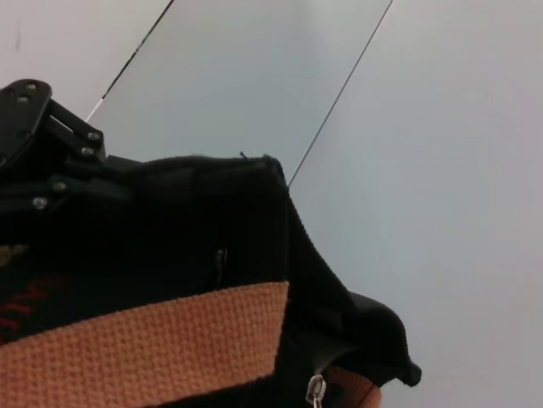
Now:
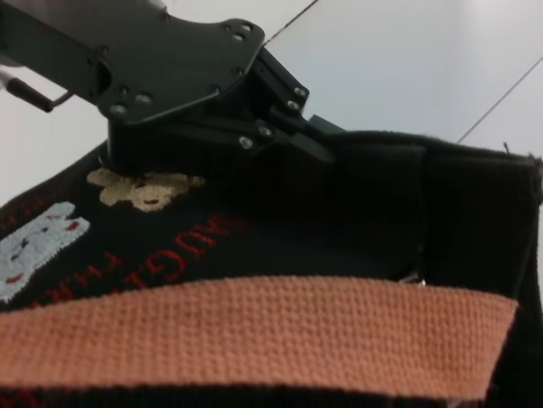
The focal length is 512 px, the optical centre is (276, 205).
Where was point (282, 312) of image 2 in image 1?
[46, 364]
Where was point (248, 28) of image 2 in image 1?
[33, 86]
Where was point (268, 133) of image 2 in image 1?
[63, 187]
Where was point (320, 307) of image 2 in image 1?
[84, 348]
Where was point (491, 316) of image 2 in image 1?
[259, 303]
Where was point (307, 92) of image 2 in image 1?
[101, 133]
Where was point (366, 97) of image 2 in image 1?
[234, 100]
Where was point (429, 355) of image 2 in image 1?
[199, 356]
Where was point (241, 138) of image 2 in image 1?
[35, 200]
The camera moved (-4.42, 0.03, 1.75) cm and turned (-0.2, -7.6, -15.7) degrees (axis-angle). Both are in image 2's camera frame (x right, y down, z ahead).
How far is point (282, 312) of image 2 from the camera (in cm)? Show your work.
In image 1: (46, 364)
Lens distortion: small
Without the rotation = (46, 364) rotated by (0.2, 7.6, 15.7) degrees = (91, 298)
Parallax in x = 91 - 282 = -191 px
Pixels from centre = 91 - 276 = -185 px
Depth = (focal length * move right - pixels from centre * move ahead) / parallax = (512 * (-4.42) - (-185) * 1.75) / (-191) = (-2263.04 - (-323.75)) / (-191) = -1939.29 / (-191) = 10.2 cm
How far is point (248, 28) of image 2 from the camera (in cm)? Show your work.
In image 1: (33, 86)
Lens distortion: small
Without the rotation = (33, 86) rotated by (0.2, 7.6, 15.7) degrees = (149, 40)
Parallax in x = 149 - 248 = -99 px
Pixels from centre = 149 - 276 = -127 px
Depth = (focal length * move right - pixels from centre * move ahead) / parallax = (512 * (-4.42) - (-127) * 1.75) / (-99) = (-2263.04 - (-222.25)) / (-99) = -2040.79 / (-99) = 20.6 cm
